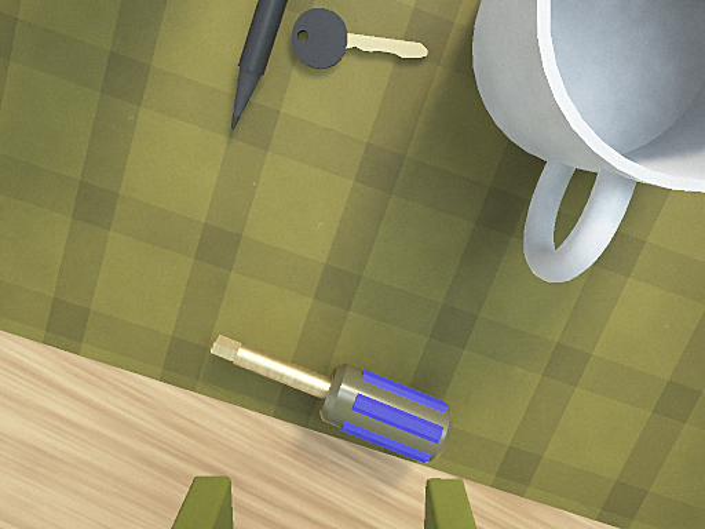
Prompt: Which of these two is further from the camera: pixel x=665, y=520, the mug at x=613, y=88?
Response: Pixel x=665, y=520

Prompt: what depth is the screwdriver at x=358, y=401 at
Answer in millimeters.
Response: About 220 millimeters

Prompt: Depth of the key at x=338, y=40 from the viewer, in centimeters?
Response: About 21.0 centimeters

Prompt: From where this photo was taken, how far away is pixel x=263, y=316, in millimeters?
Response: About 239 millimeters

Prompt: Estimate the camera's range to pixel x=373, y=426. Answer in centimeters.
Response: About 22.2 centimeters

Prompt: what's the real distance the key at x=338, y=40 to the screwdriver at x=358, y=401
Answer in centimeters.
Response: About 13.4 centimeters

